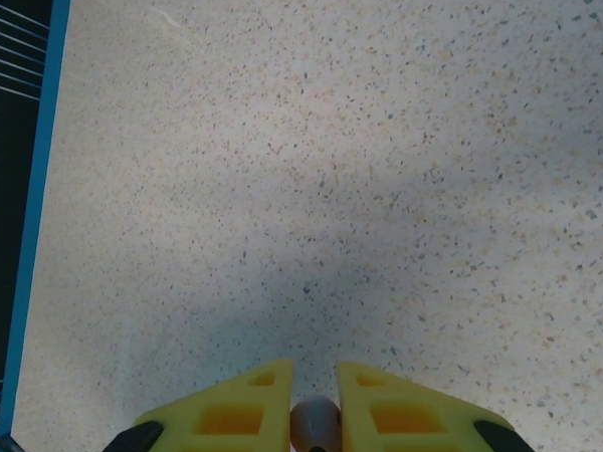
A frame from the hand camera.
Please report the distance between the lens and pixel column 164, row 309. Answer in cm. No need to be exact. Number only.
36
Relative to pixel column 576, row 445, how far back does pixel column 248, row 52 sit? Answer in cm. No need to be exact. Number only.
16
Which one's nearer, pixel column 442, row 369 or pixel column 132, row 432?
pixel column 132, row 432
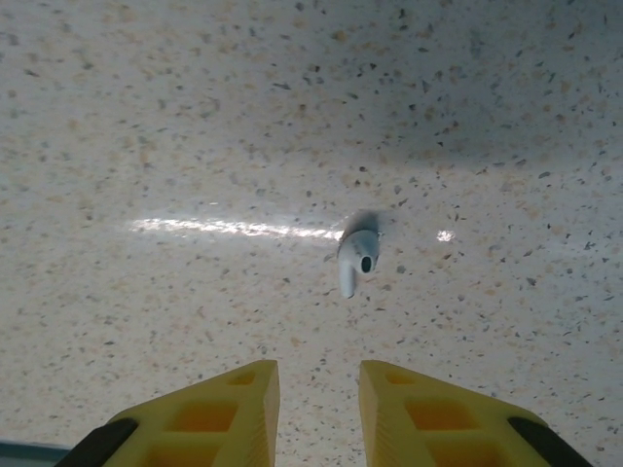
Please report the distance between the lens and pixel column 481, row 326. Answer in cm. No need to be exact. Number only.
16
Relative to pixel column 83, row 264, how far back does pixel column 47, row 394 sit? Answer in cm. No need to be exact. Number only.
5
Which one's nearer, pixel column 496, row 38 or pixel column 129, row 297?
pixel column 496, row 38
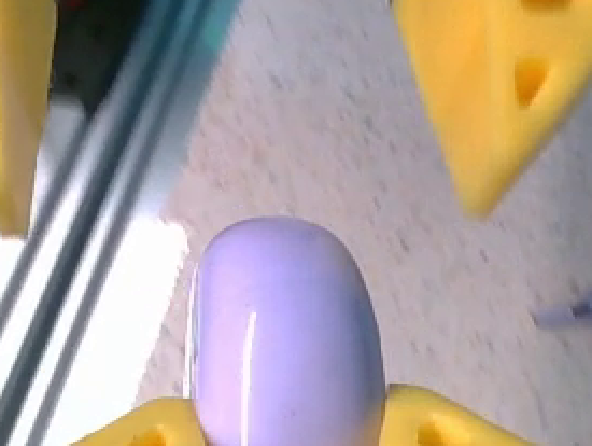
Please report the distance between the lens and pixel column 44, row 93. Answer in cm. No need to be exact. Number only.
13
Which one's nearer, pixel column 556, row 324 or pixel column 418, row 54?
pixel column 418, row 54
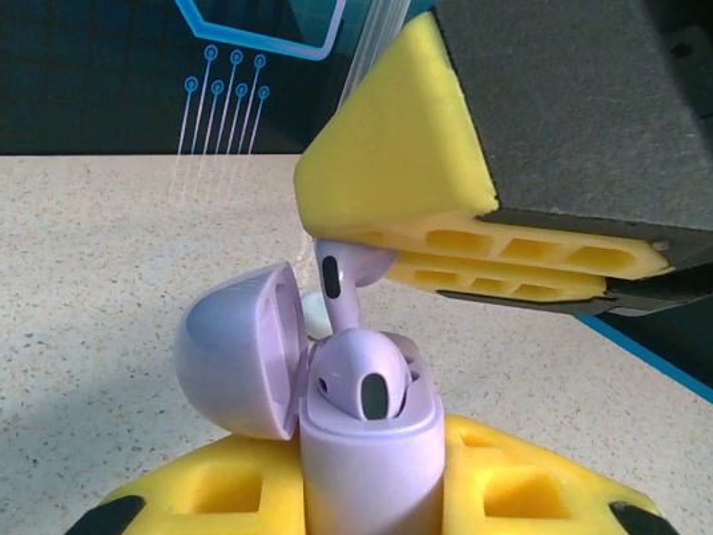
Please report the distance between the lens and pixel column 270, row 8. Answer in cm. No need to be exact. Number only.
62
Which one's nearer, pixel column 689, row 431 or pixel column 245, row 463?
pixel column 245, row 463
